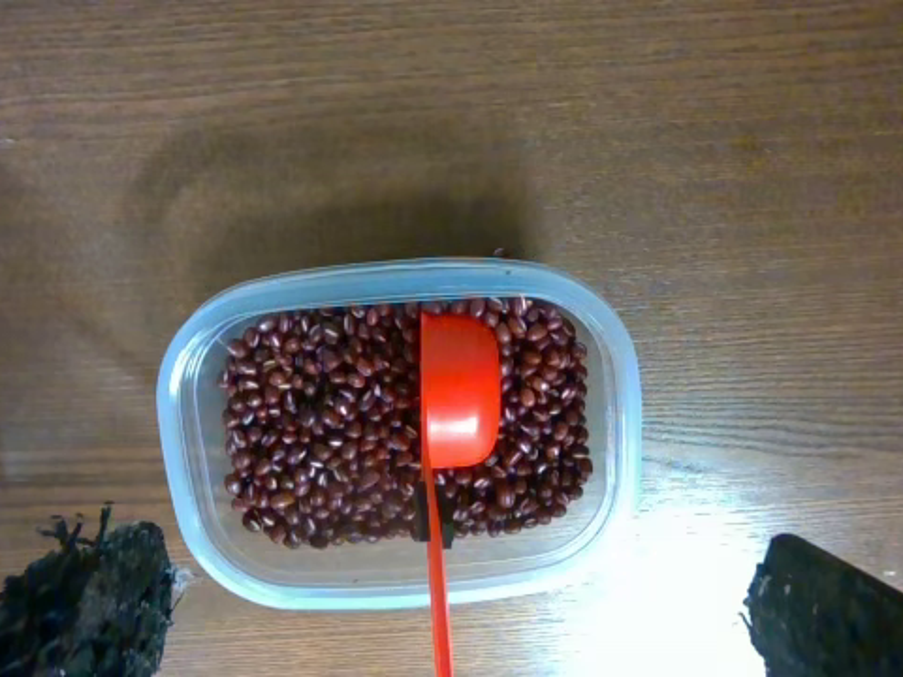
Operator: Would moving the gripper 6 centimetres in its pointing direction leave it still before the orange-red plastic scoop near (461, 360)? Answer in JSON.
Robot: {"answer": true}
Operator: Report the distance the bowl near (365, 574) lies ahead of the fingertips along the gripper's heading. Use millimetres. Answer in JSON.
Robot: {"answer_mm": 98}
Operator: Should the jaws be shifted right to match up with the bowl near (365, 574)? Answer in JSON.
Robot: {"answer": false}
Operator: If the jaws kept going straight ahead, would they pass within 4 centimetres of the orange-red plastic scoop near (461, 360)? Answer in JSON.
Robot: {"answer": true}
